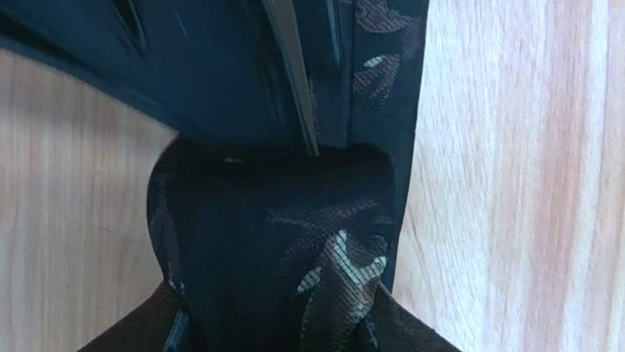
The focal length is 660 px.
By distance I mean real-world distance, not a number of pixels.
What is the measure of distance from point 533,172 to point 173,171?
0.088 metres

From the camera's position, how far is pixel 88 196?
0.506 ft

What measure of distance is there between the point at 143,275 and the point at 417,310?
6.5cm

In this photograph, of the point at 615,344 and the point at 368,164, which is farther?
the point at 615,344

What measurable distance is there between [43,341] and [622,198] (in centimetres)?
14.1

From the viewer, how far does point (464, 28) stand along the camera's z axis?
153mm

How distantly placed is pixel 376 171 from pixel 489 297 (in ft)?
0.208

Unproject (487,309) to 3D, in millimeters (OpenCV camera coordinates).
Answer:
(41, 31, 156)

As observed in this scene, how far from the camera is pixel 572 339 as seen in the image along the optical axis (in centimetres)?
15.7

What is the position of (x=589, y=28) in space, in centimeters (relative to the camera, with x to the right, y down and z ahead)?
(6.3, -3.4, 15.4)

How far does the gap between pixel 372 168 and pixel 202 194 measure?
2.8 cm

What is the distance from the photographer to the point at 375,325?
101 millimetres

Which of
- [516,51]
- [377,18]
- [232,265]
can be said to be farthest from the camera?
[516,51]

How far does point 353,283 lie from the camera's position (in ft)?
0.338

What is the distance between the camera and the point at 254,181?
10.2 centimetres

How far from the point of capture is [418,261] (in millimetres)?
156

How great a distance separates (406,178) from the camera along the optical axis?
0.154m

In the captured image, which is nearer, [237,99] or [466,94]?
[237,99]

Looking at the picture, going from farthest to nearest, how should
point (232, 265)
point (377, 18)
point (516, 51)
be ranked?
1. point (516, 51)
2. point (377, 18)
3. point (232, 265)

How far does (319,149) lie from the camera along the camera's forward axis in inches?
4.43

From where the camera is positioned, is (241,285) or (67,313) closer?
(241,285)

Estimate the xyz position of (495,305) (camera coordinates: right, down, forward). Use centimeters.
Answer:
(4.3, 3.0, 15.6)

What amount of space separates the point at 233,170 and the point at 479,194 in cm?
7.2
